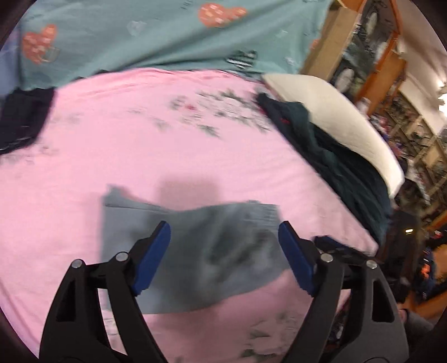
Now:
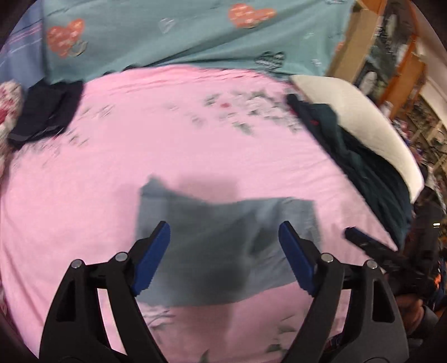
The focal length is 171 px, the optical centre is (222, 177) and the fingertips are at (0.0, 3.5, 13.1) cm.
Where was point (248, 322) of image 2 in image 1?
[218, 328]
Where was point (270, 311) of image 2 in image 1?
[240, 317]
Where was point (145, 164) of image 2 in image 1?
[111, 171]
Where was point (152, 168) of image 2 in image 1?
[118, 175]
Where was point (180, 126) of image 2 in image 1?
[145, 131]
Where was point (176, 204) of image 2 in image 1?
[139, 212]
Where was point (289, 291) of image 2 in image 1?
[257, 297]
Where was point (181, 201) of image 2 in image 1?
[142, 208]
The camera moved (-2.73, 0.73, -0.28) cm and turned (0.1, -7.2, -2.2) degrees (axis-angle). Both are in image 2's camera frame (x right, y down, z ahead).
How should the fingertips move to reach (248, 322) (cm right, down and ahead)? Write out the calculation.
Match in image 1: (218, 328)
Lens distortion: too large to triangulate
Depth ≈ 16.4 cm
Right of the camera ≈ 3.4 cm
Down from the camera ≈ 19.3 cm
From the fingertips = (right, down, depth) − fingertips = (3.4, 19.3, 16.4) − (0.0, 3.5, 13.1) = (3.4, 15.8, 3.3) cm
If I closed now, would that point be between the fingertips? no
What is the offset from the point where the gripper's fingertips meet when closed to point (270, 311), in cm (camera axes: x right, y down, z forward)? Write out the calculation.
Match in image 1: (240, 317)
Lens distortion: too large to triangulate
Depth ≈ 17.4 cm
Right of the camera ≈ 6.6 cm
Down from the camera ≈ 18.4 cm
From the fingertips = (right, down, depth) − fingertips = (6.6, 18.4, 17.4) − (0.0, 3.5, 13.1) = (6.6, 14.9, 4.3) cm
If I closed now, would that point be between the fingertips? no
